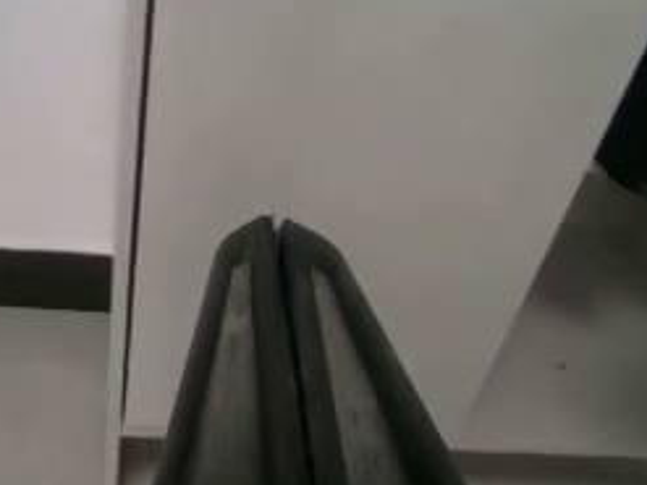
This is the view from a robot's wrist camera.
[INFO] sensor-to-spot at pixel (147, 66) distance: 39.0 cm
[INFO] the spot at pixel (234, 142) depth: 42.6 cm
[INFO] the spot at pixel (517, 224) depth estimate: 50.0 cm
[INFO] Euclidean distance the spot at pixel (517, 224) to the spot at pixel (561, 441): 24.4 cm
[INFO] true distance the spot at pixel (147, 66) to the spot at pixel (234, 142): 6.0 cm
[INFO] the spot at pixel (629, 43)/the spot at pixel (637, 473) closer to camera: The spot at pixel (629, 43)
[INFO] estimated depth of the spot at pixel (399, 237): 48.8 cm
